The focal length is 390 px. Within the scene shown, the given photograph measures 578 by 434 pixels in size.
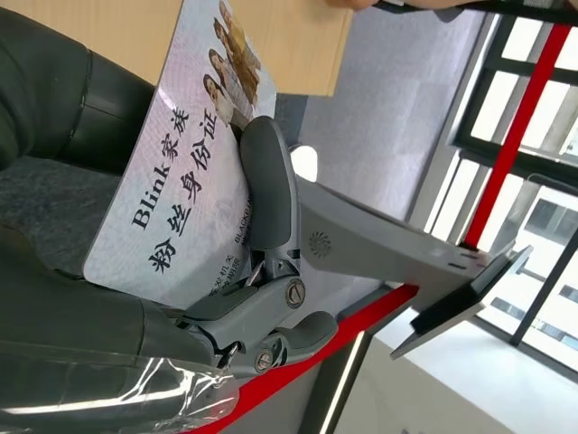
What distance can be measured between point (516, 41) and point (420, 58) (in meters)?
1.27

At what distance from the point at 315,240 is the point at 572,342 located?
3.04 meters

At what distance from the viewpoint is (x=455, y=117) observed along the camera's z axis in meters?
3.36

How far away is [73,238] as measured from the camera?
4.088ft

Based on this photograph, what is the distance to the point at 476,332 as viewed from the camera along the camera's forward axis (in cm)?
356.6

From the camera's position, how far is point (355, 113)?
222.9cm

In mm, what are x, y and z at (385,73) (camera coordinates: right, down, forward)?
(552, -829, 2295)

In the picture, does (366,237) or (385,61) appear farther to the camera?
(385,61)

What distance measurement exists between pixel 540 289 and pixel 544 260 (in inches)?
9.62

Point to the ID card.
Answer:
(191, 181)

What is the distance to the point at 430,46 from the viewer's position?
2.58 metres

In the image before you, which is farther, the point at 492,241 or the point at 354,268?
the point at 492,241

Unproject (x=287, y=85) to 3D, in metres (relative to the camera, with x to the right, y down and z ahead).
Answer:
(-0.003, -0.185, 0.550)

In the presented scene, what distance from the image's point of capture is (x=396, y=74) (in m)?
2.39

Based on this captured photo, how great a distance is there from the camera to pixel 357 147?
94.87 inches

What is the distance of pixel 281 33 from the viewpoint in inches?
19.76

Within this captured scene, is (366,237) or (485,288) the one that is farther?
(366,237)

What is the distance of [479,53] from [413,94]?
37.14 inches
